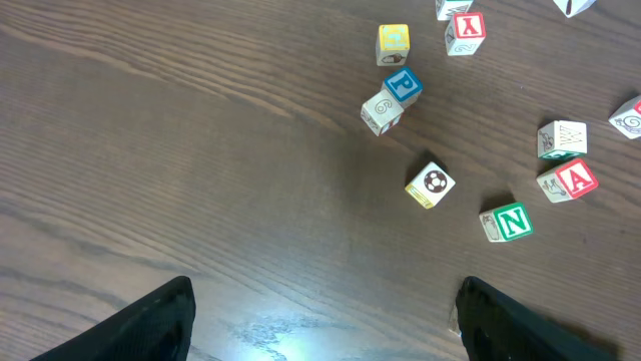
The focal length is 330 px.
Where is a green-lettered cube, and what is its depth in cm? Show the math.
Pixel: (506, 222)
Edges: (501, 206), (512, 240)
Span in pixels = √((512 - 501)² + (240 - 206)²) = 36 px
True span ≈ 3.1 cm
Depth = focal length × true span / span in pixels = 330 × 3.1 / 36 = 28.4 cm
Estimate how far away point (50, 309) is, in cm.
32.0
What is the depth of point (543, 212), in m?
0.32
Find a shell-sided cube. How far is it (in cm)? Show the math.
Pixel: (393, 39)
Edges: (392, 24), (392, 65)
Span in pixels = 65 - 24 = 41 px
True span ≈ 4.1 cm
Depth = focal length × true span / span in pixels = 330 × 4.1 / 41 = 33.0 cm
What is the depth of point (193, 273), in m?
0.32
